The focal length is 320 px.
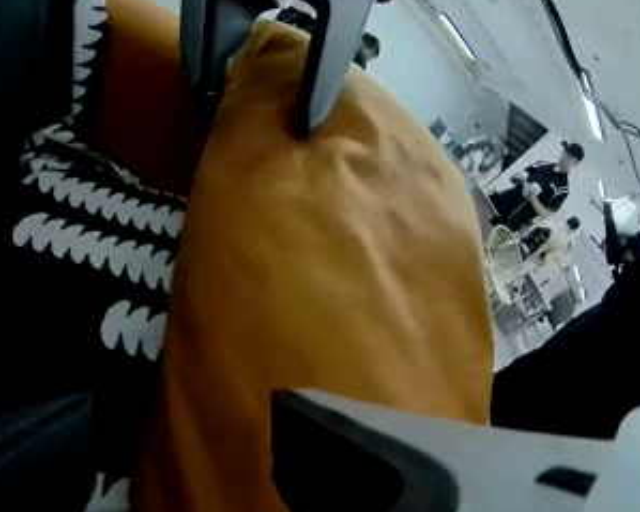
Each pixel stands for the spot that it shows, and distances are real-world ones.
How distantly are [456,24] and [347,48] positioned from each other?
19.645 feet

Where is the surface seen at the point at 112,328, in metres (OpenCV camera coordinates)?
(-0.151, 0.059, 0.207)

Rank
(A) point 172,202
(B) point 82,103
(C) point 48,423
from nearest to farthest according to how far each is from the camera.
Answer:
(C) point 48,423 → (B) point 82,103 → (A) point 172,202

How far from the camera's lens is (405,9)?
4.406 m

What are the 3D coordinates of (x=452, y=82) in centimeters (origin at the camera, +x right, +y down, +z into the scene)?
(228.1, -266.4, 508.0)

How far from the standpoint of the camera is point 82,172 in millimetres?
272

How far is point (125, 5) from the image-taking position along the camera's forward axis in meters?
0.222

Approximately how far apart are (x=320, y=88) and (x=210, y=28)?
0.075 meters

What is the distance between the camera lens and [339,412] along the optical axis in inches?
3.03

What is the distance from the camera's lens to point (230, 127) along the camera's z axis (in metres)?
0.180

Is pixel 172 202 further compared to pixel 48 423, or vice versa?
pixel 172 202

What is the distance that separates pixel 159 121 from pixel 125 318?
0.210 m

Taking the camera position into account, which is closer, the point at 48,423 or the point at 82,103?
the point at 48,423

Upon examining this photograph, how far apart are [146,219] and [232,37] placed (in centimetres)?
20.2

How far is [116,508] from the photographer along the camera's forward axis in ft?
0.475

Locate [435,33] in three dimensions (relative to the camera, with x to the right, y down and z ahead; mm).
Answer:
(2011, -3288, 4644)

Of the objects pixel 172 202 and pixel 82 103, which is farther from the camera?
pixel 172 202

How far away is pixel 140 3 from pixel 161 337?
32.8 centimetres

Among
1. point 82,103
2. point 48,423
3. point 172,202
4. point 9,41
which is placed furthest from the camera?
point 172,202

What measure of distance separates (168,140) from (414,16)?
5.654 metres

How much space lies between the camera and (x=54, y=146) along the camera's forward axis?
24.2 centimetres

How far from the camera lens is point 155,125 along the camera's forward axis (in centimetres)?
29.5

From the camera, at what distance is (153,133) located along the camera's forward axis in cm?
30.0
